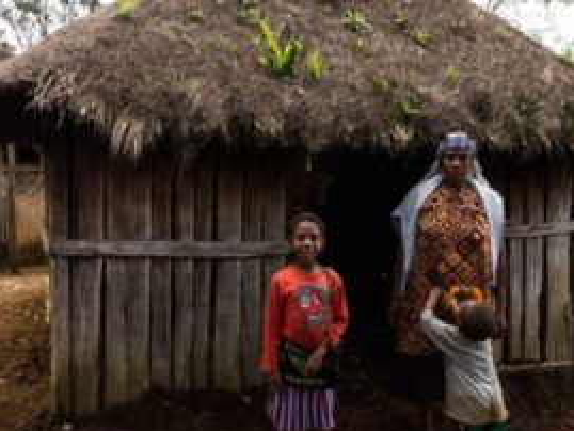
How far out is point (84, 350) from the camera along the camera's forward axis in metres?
4.35

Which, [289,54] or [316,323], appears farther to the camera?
[289,54]

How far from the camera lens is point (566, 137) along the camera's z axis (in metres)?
5.01

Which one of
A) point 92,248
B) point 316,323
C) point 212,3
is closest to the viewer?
point 316,323

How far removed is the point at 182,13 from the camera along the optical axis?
4.78 m

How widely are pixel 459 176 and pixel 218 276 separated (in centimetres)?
174

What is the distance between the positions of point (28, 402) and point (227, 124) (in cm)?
256

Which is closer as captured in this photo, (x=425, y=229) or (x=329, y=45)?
(x=425, y=229)

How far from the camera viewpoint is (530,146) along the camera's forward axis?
15.8 ft

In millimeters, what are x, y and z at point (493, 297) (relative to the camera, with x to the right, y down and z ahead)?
(1250, 494, 4104)

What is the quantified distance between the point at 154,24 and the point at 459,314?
9.44ft

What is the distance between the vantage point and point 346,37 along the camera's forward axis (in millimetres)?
5250

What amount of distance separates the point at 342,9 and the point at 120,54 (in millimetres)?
2325

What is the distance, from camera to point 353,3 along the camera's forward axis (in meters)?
5.90

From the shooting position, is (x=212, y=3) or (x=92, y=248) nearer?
(x=92, y=248)

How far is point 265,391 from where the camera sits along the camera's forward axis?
4.63 meters

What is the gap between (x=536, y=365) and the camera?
17.7ft

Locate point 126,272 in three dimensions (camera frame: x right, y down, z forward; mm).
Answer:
(-1108, 384, 4363)

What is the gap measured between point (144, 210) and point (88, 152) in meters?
0.55

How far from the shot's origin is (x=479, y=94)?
193 inches

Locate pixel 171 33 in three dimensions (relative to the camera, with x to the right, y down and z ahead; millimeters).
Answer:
(-838, -1321, 4536)

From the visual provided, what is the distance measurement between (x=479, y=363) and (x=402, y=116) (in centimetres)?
175

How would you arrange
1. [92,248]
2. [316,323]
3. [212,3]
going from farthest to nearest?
[212,3] → [92,248] → [316,323]
